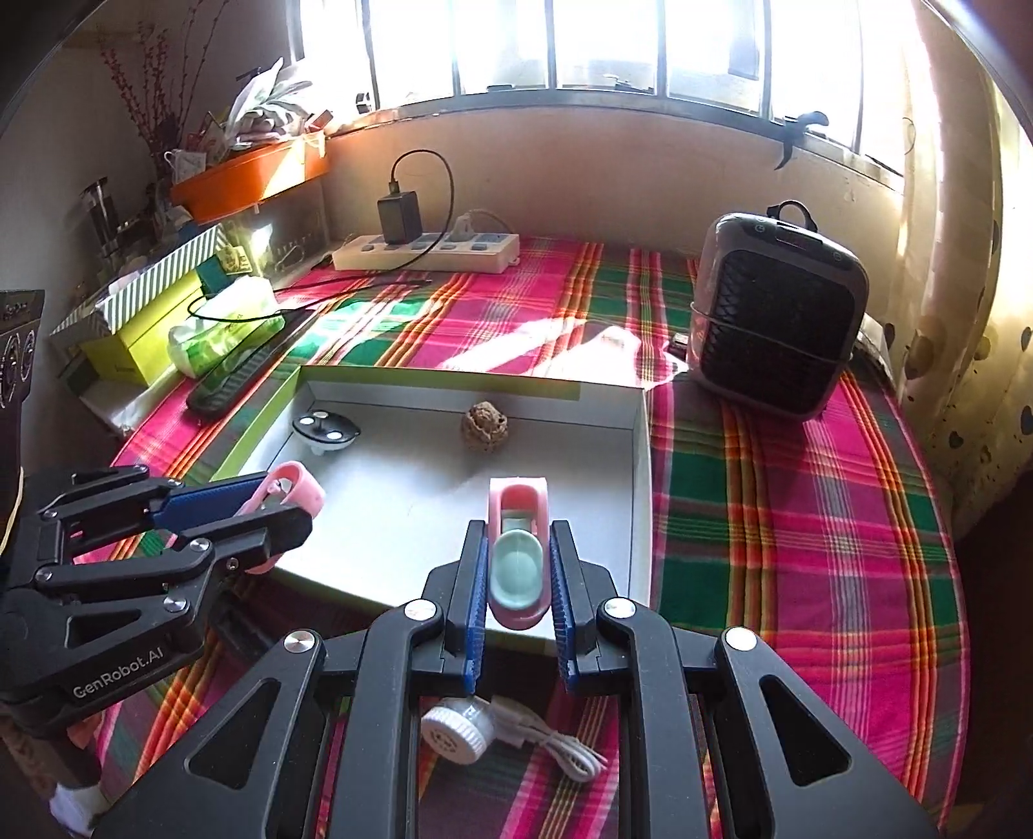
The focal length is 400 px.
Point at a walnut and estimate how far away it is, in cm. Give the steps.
Location: (485, 426)
Edges: (467, 412), (500, 445)
Apparent span = √((500 - 467)² + (445 - 412)²) = 47 px
True span ≈ 2.7 cm
Depth = focal length × true span / apparent span = 400 × 2.7 / 47 = 23.0 cm
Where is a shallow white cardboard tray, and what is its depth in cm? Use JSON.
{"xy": [407, 488], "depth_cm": 22.4}
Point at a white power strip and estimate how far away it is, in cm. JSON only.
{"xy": [489, 252], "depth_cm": 41.3}
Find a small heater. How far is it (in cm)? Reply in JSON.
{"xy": [780, 301], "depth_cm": 19.2}
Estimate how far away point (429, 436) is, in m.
0.250
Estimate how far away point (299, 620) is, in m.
0.168
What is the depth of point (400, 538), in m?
0.202
